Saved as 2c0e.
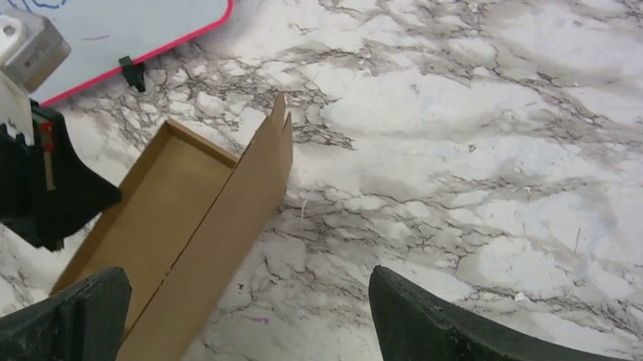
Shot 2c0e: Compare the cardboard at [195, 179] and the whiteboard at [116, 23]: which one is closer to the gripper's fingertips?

the cardboard

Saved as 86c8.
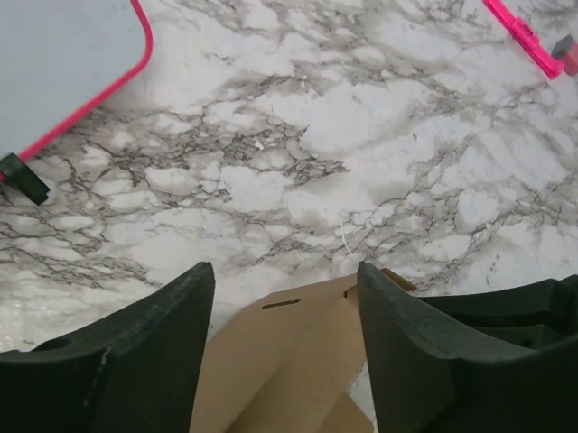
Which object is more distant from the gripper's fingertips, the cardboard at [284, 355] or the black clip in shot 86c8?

the black clip

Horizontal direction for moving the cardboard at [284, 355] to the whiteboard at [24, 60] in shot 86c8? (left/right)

left

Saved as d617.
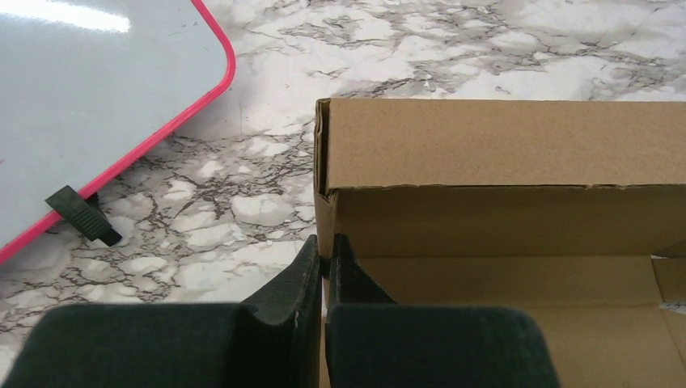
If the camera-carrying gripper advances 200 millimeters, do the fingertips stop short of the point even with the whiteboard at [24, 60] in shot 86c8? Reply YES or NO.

NO

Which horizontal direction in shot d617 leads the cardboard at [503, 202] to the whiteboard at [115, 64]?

left

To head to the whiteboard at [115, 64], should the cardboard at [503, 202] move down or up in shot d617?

up

